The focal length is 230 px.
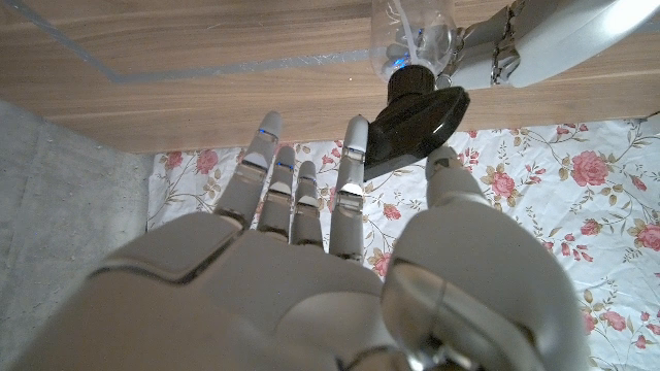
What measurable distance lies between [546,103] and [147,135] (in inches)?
34.00

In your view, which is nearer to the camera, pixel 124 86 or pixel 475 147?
pixel 124 86

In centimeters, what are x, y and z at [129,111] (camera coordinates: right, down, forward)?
(-38.3, -14.1, 42.8)

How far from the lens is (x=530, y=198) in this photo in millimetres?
549

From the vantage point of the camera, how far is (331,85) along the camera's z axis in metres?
0.390

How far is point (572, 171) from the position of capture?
1.811 feet

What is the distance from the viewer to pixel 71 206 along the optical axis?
0.476m

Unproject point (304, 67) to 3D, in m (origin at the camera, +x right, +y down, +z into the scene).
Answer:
(-0.045, -0.178, 0.349)

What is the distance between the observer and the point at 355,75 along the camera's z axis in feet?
1.217

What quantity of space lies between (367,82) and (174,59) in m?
0.289

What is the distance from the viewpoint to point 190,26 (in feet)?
0.911

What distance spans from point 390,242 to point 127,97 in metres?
0.577

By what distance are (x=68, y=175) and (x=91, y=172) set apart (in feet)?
0.144

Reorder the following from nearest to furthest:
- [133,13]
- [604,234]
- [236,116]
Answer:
[133,13]
[236,116]
[604,234]

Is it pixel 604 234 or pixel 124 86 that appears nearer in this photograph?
pixel 124 86

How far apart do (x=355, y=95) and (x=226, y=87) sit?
0.220 m

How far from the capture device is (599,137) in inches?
22.18

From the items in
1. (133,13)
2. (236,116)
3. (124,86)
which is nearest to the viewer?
(133,13)

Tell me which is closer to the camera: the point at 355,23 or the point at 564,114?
the point at 355,23

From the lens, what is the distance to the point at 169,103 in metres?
0.411

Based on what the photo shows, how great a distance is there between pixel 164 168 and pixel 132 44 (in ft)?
1.240

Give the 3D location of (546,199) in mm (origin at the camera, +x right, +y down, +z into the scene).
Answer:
(506, 13, 547)

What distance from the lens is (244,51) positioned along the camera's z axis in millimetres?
315
